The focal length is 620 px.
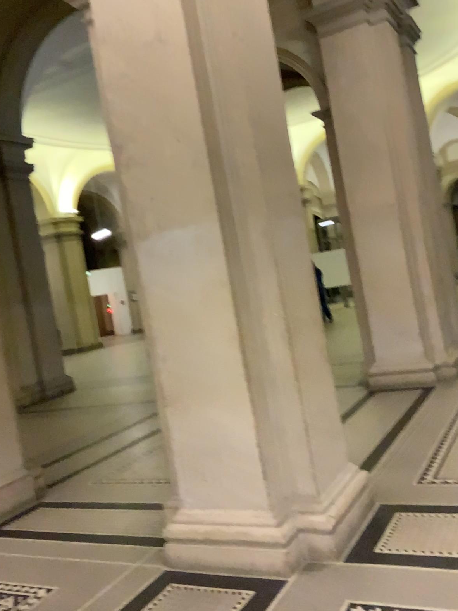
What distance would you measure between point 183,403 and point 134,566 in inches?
37.0

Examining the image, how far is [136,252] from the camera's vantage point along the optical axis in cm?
346

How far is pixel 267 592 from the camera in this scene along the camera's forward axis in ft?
9.47

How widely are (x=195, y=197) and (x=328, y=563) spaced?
1916 millimetres

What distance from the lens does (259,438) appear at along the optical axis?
3.13m

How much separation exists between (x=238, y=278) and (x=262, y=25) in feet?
4.71

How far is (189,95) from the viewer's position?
3077 mm

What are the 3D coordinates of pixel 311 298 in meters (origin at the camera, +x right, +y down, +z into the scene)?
(0.46, -0.04, 3.47)

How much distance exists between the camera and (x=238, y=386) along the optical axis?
10.3 feet

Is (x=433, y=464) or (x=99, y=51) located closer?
(x=99, y=51)

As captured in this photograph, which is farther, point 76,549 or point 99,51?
point 76,549

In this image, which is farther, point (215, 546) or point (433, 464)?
point (433, 464)

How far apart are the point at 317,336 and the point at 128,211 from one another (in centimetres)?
124

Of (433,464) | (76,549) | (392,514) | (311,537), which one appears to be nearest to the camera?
(311,537)

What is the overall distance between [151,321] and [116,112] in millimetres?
1153

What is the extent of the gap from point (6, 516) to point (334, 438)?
266 cm

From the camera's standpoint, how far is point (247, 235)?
125 inches

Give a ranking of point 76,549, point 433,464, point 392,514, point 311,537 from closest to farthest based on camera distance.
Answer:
point 311,537, point 392,514, point 76,549, point 433,464

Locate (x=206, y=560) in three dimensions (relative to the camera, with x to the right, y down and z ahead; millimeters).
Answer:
(-115, 1311, 3240)

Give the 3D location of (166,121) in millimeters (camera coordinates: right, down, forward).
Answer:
(-327, -954, 3178)

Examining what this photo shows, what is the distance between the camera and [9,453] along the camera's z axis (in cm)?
477

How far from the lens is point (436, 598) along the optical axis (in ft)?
8.55

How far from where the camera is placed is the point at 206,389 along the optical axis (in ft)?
10.5
